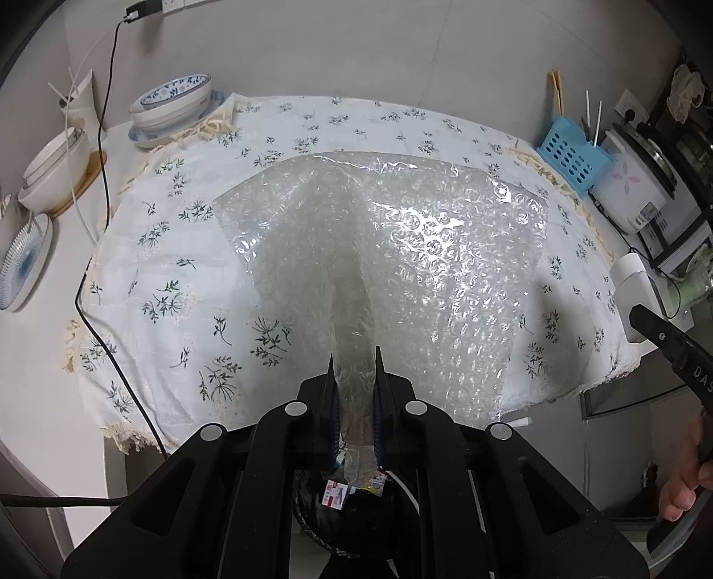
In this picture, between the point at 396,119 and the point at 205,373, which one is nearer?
the point at 205,373

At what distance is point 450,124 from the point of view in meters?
0.451

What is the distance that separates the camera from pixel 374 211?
0.150m

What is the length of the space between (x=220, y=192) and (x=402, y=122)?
13.25 inches

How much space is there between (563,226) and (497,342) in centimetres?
39.0

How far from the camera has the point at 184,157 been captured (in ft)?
1.008

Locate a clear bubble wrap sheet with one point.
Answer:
(414,249)

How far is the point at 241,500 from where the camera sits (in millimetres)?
42

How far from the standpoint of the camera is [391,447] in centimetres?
6.6

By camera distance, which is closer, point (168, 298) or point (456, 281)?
point (456, 281)

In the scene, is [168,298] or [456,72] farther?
[456,72]

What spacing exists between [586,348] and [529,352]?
11.9 centimetres

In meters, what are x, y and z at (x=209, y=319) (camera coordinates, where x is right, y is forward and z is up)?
(-0.129, 0.219, -0.024)

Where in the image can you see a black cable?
[104,178]

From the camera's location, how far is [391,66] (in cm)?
38.1

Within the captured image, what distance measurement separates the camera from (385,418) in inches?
2.94

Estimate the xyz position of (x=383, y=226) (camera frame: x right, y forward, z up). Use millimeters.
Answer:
(16, 149, 37)

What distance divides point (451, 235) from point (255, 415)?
19.1cm

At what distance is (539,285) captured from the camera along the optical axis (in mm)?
294
